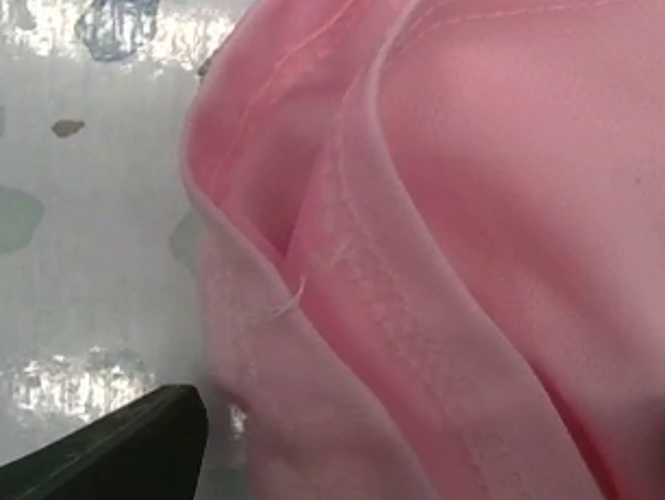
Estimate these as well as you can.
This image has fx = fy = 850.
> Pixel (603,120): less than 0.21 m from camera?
Yes.
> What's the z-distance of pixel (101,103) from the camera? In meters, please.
0.154
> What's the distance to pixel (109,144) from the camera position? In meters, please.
0.155
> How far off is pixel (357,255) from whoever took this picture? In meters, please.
0.138
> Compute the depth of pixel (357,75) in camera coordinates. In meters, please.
0.141
